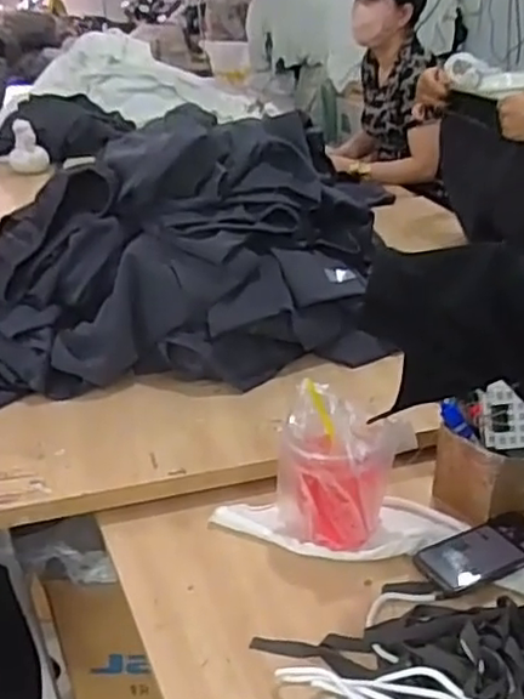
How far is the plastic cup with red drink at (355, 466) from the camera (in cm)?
84.6
